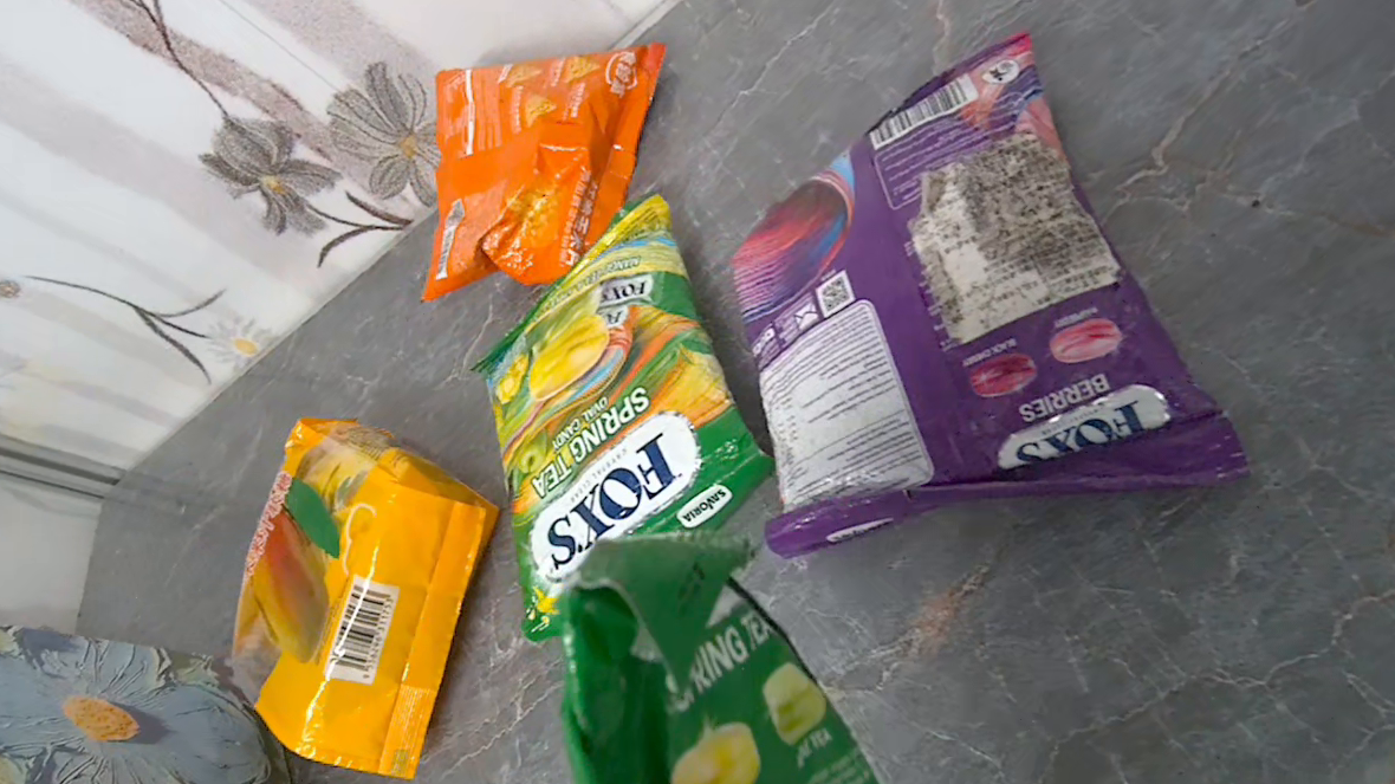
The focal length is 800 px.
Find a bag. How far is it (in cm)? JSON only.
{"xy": [962, 349], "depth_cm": 24.9}
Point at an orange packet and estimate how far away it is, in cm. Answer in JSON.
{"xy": [537, 122], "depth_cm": 42.0}
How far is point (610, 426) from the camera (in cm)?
33.9
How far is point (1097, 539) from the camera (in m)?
0.24
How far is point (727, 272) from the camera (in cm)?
36.6
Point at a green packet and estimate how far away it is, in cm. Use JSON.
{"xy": [718, 763], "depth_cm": 10.2}
